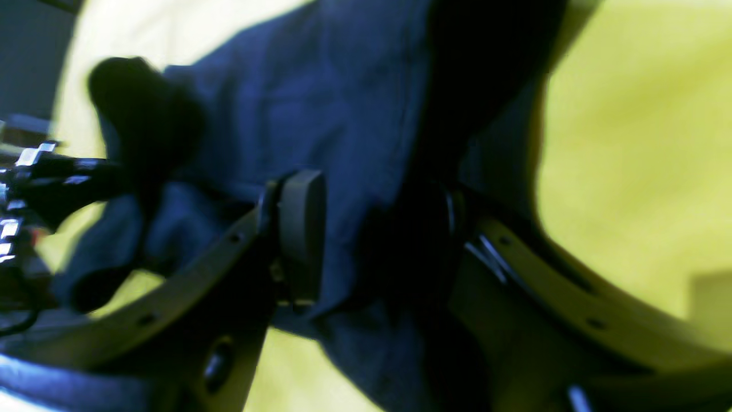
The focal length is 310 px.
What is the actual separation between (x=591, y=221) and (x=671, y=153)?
0.096ft

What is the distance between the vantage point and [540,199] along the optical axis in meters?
0.105

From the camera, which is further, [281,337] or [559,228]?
[281,337]

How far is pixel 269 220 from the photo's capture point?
8.9cm

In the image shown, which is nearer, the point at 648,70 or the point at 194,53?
the point at 648,70

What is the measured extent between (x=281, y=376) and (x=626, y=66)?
220 mm

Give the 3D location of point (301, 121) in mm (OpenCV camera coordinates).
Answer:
(-34, -44, 162)

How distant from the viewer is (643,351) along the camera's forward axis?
0.046 m

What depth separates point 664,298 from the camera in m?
0.092

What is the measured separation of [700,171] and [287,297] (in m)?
0.127

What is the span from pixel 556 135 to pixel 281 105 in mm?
131

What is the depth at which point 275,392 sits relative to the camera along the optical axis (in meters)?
0.191

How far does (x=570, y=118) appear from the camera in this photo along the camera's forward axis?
110mm

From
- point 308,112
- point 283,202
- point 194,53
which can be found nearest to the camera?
point 283,202

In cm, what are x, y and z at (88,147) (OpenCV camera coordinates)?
(-42.6, -9.0, 47.3)

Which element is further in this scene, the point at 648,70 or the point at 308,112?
the point at 308,112

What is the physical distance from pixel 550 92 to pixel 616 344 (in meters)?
0.084

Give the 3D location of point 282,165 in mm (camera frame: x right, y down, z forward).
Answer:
(-46, -22, 169)

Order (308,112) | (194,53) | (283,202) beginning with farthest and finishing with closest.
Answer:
(194,53) > (308,112) > (283,202)

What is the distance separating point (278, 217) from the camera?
3.57 inches

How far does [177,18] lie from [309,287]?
379 millimetres

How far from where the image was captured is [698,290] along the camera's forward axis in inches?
3.46

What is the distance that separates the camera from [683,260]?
0.090 metres
